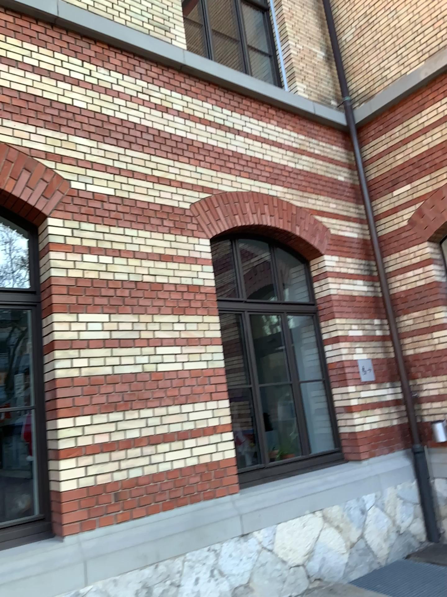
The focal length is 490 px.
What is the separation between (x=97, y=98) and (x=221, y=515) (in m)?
3.74

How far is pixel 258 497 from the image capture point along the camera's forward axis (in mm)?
4305

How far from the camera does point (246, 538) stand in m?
4.11

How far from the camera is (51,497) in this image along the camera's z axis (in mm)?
3486

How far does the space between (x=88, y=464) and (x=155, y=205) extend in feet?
7.46

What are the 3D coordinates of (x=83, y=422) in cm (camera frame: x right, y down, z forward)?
(-103, 96, 367)

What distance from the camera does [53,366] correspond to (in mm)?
3646

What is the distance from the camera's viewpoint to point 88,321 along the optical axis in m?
3.87

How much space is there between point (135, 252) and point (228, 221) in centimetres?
111

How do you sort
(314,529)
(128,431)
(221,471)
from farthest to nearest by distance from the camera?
(314,529), (221,471), (128,431)

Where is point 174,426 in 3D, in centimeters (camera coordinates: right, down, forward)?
(-39, 111, 407)

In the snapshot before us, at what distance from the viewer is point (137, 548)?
355 centimetres

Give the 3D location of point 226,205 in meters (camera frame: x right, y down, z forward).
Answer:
(0.03, -0.87, 4.97)

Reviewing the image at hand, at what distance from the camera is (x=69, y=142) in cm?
415

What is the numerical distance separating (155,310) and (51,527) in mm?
1797

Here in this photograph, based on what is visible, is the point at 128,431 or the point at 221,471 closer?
the point at 128,431

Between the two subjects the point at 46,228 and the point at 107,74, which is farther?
the point at 107,74

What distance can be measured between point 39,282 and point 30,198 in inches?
26.0

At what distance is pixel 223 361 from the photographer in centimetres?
462

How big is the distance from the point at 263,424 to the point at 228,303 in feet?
4.15

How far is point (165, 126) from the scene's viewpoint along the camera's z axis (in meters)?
4.83

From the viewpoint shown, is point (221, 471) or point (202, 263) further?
point (202, 263)

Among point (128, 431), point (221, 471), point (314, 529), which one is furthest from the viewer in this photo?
point (314, 529)
